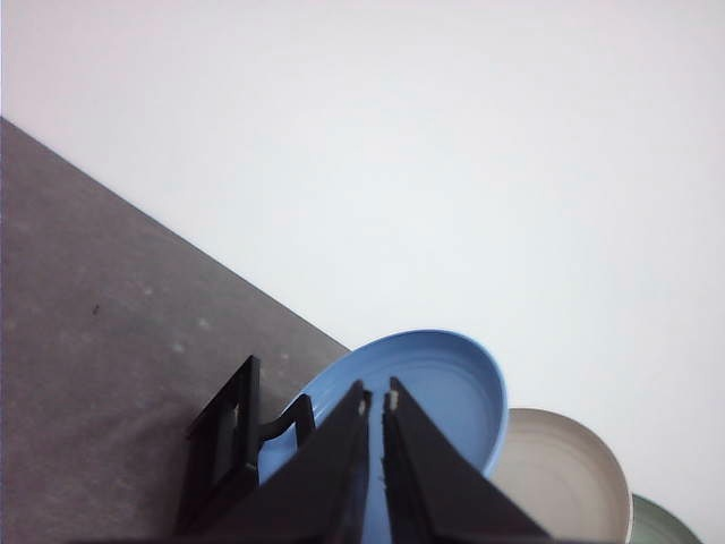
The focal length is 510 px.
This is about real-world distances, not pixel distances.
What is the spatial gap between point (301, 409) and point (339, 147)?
1.363ft

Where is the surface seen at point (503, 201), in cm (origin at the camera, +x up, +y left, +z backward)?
(10.3, -18.5, -75.4)

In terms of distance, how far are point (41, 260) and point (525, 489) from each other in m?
0.462

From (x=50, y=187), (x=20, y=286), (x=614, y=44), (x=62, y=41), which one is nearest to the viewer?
(x=20, y=286)

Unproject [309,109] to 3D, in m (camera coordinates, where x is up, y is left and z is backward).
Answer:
(0.215, 0.089, -0.683)

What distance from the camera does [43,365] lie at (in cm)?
35.1

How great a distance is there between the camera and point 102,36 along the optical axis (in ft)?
2.038

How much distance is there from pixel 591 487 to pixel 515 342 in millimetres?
416

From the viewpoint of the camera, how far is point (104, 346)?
41.4 centimetres

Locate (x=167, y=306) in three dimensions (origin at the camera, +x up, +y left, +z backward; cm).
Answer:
(-3.7, 21.8, -53.5)

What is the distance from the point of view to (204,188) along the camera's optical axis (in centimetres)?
70.0

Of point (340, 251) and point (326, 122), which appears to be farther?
point (340, 251)

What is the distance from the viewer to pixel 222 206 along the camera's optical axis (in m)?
0.711

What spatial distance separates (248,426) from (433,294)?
1.671ft

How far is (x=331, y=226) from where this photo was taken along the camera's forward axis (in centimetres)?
74.2

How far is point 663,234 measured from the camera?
31.15 inches

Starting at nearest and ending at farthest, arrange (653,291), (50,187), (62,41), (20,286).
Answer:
(20,286) < (50,187) < (62,41) < (653,291)

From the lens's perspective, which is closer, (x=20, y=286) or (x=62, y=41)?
(x=20, y=286)

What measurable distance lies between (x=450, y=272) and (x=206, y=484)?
1.733 ft

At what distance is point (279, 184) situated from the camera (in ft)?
2.331

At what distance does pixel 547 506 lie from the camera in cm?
42.4

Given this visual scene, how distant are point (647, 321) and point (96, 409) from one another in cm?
79.0

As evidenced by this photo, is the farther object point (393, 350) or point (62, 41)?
point (62, 41)
